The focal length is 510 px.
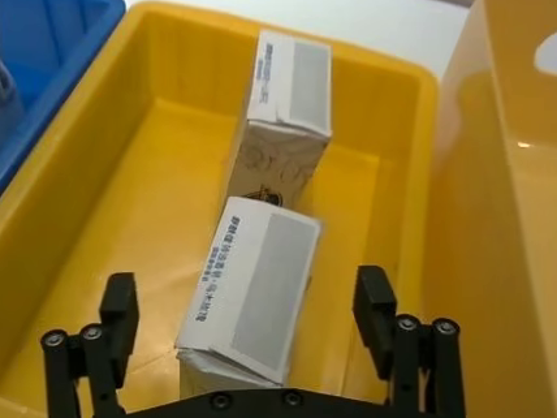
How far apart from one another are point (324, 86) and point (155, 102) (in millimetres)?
152

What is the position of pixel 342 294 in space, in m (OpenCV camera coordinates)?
(0.034, 0.046, 0.277)

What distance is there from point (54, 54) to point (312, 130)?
0.696 feet

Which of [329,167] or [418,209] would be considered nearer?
[418,209]

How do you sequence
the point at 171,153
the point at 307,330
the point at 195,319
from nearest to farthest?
the point at 195,319, the point at 307,330, the point at 171,153

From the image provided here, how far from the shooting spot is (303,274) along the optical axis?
0.165 meters

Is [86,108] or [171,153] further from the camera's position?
[171,153]

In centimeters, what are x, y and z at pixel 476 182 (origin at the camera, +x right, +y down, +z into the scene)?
(8.3, -1.1, 22.5)

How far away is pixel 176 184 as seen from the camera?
0.996 feet

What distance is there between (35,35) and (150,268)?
0.174 m

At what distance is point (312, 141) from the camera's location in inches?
8.32

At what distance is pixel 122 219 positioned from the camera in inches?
11.15

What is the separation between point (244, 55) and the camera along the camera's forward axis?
11.88 inches

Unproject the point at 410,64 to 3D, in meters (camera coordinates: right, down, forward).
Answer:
(0.072, -0.079, 0.291)

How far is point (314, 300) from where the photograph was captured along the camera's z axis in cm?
27.3

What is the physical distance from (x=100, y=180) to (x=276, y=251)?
0.158m

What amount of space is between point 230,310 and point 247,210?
39 millimetres

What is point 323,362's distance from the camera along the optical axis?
25.3 cm

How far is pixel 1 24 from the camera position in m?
0.313

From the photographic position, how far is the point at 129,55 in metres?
0.285

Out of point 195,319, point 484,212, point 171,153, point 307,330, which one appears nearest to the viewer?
point 195,319

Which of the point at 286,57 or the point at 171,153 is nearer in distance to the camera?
the point at 286,57

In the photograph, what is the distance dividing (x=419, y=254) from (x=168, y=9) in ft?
0.639
